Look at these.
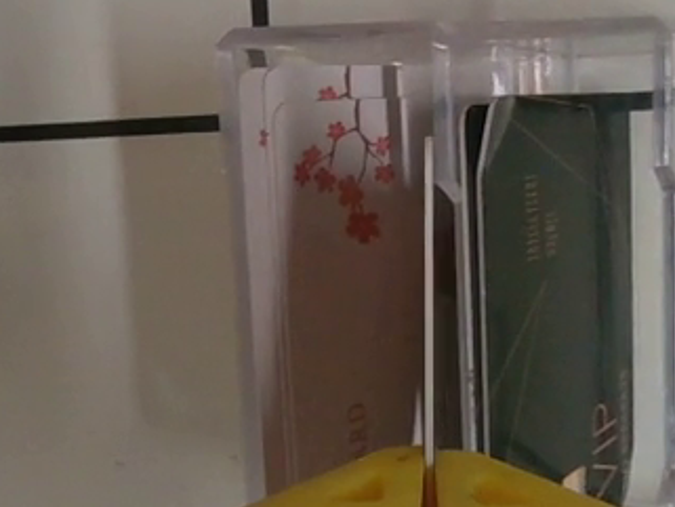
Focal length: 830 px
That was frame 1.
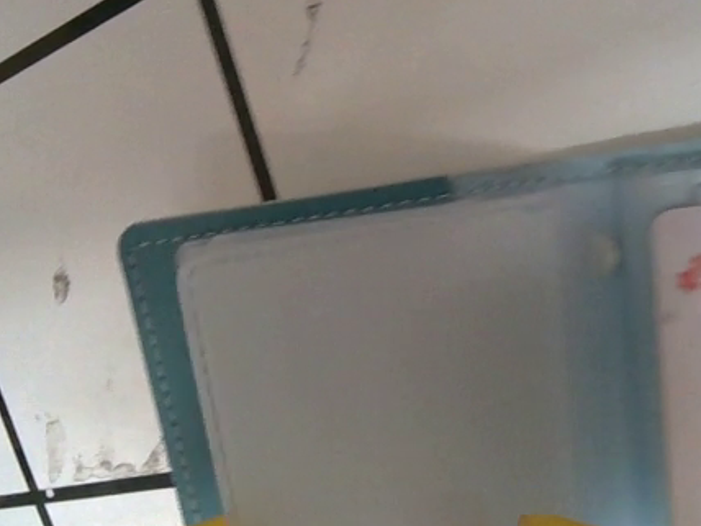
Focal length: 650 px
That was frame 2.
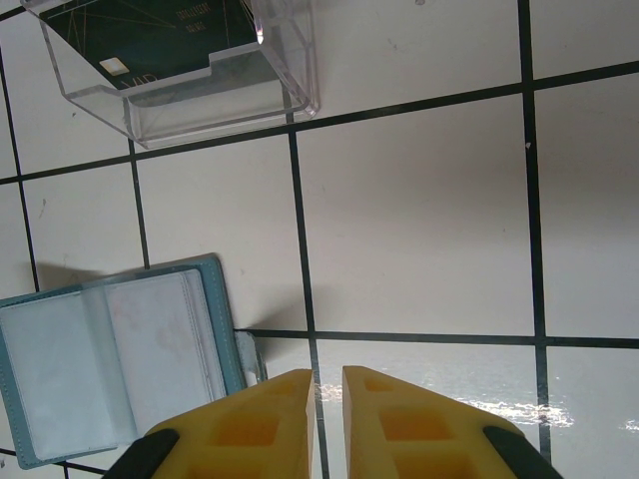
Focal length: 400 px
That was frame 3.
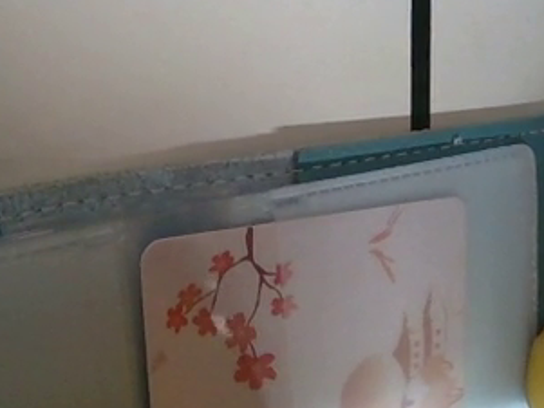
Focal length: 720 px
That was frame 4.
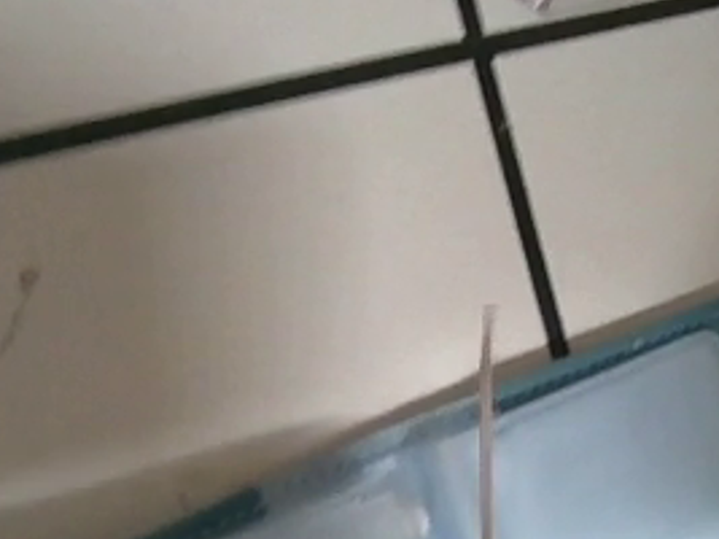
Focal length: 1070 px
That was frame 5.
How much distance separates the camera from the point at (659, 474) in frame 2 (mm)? about 103 mm
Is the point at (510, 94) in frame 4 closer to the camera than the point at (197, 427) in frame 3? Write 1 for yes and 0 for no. 0
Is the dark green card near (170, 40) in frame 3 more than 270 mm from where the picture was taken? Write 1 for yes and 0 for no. 0
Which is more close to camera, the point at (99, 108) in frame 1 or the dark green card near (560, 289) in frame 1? the dark green card near (560, 289) in frame 1
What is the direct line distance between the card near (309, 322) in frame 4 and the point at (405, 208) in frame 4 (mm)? about 24 mm
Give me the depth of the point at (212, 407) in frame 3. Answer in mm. about 71 mm
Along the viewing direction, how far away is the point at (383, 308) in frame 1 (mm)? about 132 mm
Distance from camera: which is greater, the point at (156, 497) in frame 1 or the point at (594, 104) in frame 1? the point at (156, 497) in frame 1
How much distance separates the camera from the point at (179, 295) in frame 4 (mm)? about 101 mm
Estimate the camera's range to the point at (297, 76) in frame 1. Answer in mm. about 124 mm
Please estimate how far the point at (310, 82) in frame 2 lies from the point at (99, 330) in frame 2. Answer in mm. about 78 mm
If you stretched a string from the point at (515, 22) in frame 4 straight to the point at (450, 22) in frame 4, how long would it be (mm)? about 14 mm
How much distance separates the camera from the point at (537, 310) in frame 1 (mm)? about 140 mm
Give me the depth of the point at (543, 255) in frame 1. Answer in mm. about 140 mm
